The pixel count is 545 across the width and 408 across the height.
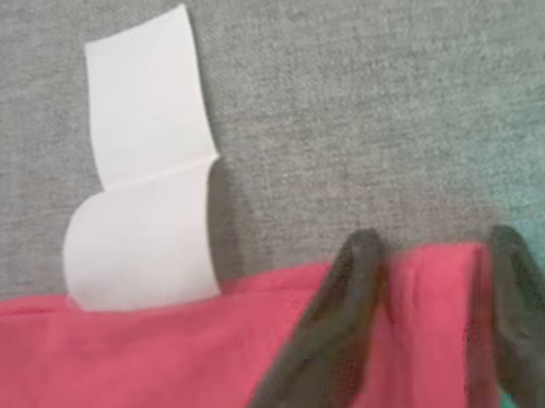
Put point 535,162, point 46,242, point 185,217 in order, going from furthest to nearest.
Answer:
point 46,242 > point 185,217 > point 535,162

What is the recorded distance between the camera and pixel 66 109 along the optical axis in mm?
133

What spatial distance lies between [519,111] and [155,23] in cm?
8.0

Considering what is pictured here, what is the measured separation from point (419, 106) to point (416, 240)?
0.025 m

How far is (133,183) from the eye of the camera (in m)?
0.122

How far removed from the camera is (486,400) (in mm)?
84

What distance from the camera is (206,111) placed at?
11.7cm

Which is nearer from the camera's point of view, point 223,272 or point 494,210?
point 494,210

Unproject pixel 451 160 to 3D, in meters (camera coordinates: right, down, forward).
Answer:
(0.032, -0.008, 0.094)

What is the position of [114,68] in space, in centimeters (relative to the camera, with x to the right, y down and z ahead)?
(-3.3, -2.9, 12.9)

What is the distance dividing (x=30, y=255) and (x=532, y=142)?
108mm

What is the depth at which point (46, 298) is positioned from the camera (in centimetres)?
12.9

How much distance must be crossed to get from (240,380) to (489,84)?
71 mm

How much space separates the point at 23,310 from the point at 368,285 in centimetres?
7.9

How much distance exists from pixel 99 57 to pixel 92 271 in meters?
0.047

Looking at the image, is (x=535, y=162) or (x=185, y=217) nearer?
(x=535, y=162)

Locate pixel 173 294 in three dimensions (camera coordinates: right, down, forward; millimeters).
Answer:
(-18, 17, 111)

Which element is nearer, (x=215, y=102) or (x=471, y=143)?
(x=471, y=143)

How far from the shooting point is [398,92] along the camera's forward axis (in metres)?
0.100

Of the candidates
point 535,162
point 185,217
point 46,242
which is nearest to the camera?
point 535,162

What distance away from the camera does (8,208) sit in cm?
13.8

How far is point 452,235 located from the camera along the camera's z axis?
92 mm

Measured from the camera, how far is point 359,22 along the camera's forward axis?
105mm
